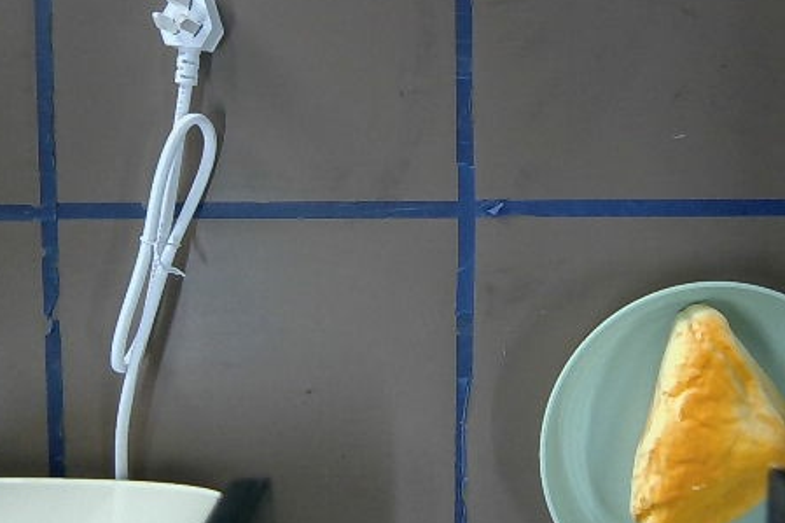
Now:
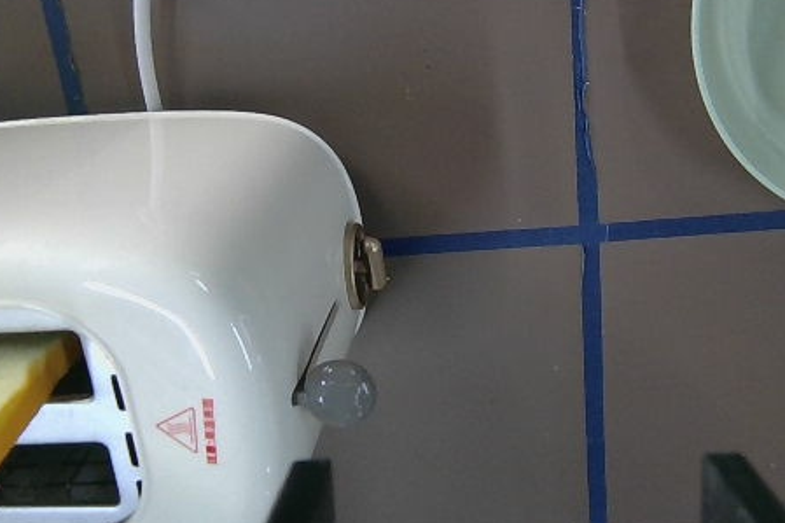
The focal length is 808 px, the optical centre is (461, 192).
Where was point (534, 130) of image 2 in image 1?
[422, 512]
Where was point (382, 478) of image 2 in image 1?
out of view
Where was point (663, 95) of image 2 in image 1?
[523, 492]
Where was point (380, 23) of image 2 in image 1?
[309, 421]
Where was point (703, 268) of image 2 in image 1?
out of view
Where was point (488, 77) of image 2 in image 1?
[389, 469]
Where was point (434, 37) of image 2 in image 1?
[350, 435]
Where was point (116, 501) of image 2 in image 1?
out of view
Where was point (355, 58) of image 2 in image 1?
[287, 446]
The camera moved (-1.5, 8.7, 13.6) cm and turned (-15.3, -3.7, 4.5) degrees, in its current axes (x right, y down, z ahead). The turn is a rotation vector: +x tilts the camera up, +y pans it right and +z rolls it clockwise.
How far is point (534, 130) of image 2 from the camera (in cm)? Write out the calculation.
In image 1: (422, 512)
Lens distortion: small
With the camera's turn undone = (422, 512) rotated by (15.3, 3.7, -4.5) degrees = (491, 281)
Parallax in y = 281 − 130 = 151 px
Pixels from centre = 281 − 192 = 89 px
Depth = (focal length × move down − pixels from centre × move ahead) / parallax = (808 × 8.7 − 89 × 13.6) / 151 = (7029.6 − 1210.4) / 151 = 5819.2 / 151 = 38.5 cm
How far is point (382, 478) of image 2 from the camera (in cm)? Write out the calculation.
In image 1: out of view, so can't triangulate
Depth ≈ 45.6 cm
